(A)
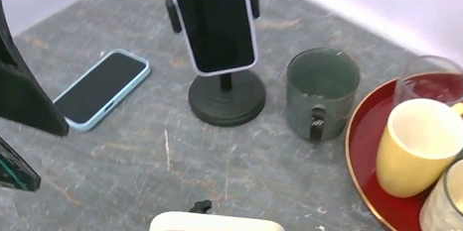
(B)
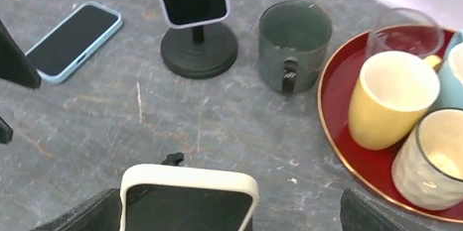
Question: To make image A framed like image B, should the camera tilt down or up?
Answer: down

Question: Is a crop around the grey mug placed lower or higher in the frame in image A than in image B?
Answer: lower

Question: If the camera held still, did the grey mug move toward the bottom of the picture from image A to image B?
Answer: no

